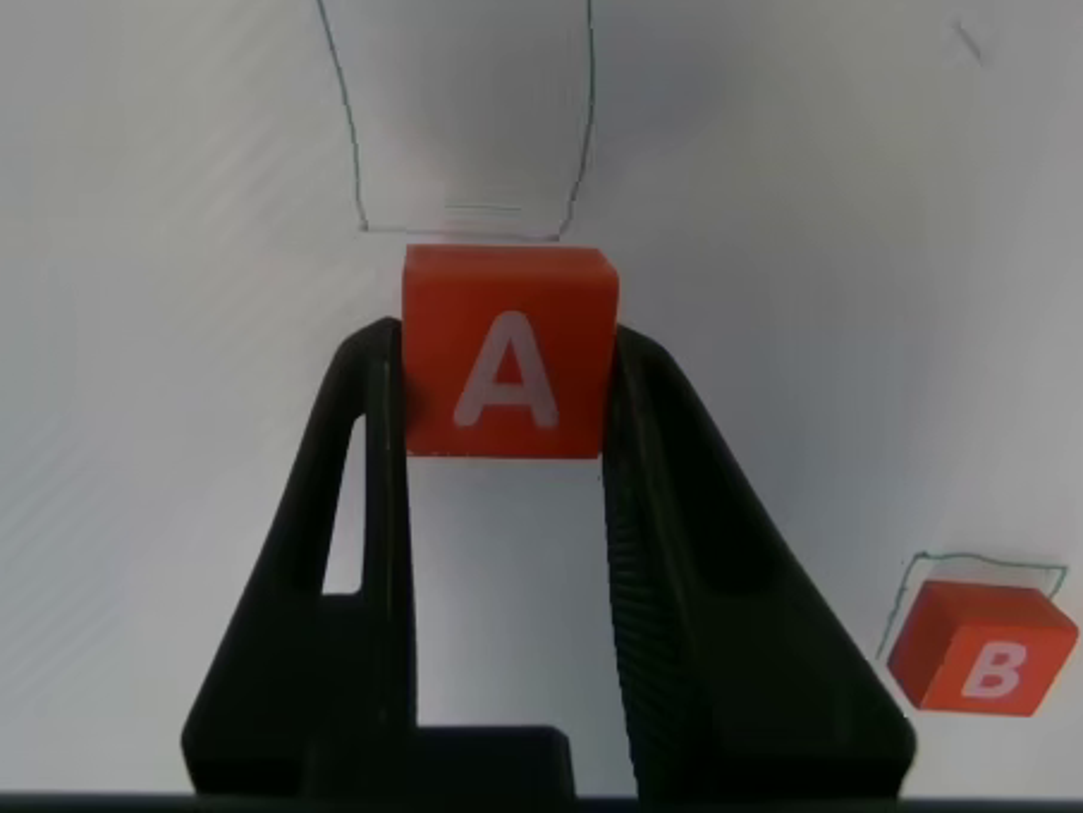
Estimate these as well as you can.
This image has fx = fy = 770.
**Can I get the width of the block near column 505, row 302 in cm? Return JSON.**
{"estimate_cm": 2.9}

